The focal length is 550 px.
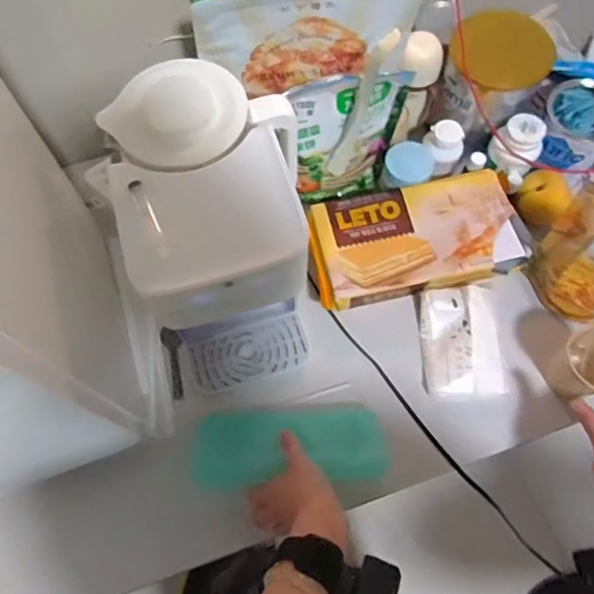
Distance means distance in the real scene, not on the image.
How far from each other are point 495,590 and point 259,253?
1.094 m

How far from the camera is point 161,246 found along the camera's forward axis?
0.447m

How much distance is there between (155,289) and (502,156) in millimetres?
512

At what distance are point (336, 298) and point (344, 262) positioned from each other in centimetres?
4.7

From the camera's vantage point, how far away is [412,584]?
1220 mm

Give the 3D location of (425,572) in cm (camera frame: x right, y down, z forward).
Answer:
(26.7, 58.1, 122.4)

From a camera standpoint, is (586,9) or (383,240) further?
(586,9)

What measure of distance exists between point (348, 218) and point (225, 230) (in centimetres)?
29.2

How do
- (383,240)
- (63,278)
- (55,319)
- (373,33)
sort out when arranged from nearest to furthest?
(55,319)
(63,278)
(373,33)
(383,240)

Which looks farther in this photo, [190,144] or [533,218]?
[533,218]

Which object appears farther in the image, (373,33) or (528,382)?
(528,382)

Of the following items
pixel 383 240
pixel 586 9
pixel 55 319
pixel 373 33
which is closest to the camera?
pixel 55 319

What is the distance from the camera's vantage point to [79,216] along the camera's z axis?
62.8cm

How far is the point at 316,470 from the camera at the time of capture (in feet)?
1.783

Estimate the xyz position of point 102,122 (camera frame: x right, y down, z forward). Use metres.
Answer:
(-0.184, -0.165, 0.492)

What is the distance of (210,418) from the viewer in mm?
626

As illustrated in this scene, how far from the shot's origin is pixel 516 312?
722 mm

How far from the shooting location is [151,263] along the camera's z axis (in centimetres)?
44.2

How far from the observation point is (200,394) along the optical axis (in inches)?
26.95

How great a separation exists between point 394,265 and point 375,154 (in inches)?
6.43

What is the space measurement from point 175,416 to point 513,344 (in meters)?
0.431

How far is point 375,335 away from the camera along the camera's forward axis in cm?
72.4

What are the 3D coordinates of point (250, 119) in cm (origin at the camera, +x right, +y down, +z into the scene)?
(-4.8, -17.9, 53.5)
